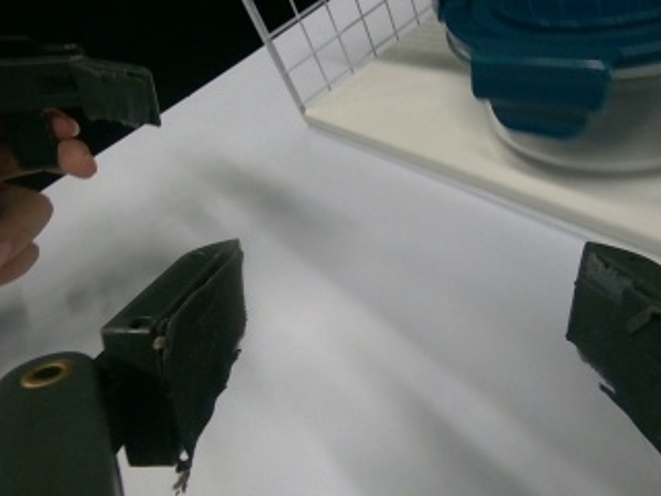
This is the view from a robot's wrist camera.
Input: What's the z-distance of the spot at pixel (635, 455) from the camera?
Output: 13.0 centimeters
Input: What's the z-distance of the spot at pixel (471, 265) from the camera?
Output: 20.1 centimeters
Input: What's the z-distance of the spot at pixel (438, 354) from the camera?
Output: 17.8 centimeters
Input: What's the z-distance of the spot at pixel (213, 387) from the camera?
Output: 8.2 centimeters
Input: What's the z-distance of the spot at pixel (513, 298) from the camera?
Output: 18.2 centimeters
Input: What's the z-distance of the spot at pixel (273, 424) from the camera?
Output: 18.6 centimeters
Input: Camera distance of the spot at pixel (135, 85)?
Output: 19.5 centimeters
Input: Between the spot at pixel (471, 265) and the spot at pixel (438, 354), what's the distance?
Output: 4.7 centimeters
